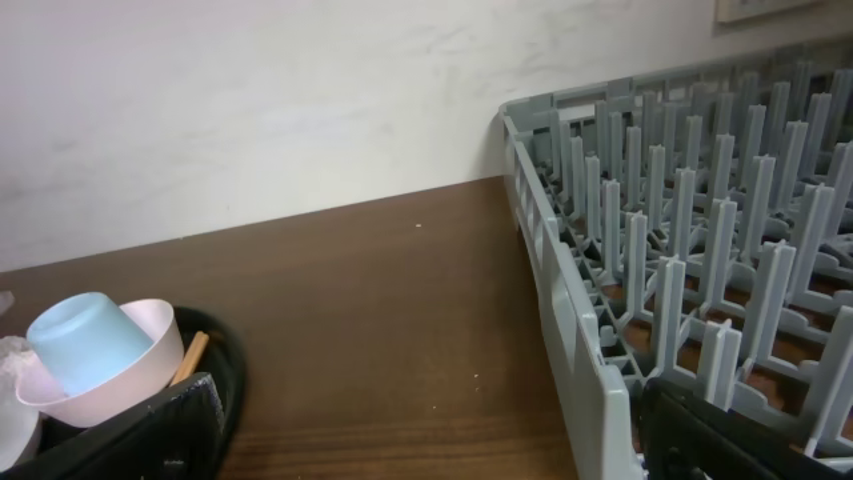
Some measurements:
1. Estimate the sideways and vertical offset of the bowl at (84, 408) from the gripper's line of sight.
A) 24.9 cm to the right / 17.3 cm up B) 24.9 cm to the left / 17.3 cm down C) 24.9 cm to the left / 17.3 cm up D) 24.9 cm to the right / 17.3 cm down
B)
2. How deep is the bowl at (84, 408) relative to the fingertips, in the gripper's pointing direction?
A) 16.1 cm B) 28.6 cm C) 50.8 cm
A)
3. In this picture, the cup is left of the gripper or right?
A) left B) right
A)
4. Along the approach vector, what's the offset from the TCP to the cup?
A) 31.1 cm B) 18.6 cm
B)
